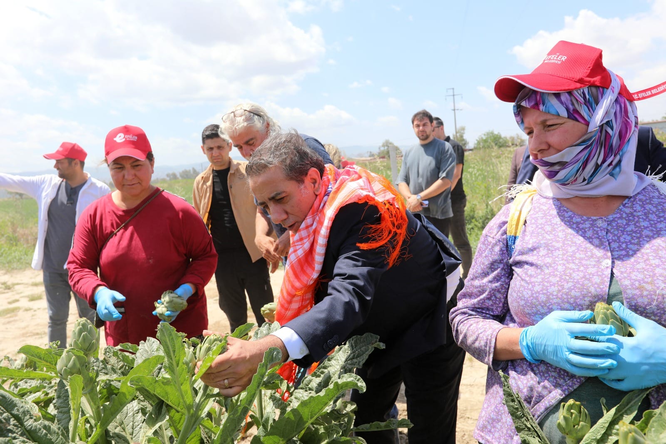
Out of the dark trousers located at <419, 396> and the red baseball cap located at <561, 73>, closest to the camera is the red baseball cap.
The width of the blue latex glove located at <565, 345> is 0.4 feet.
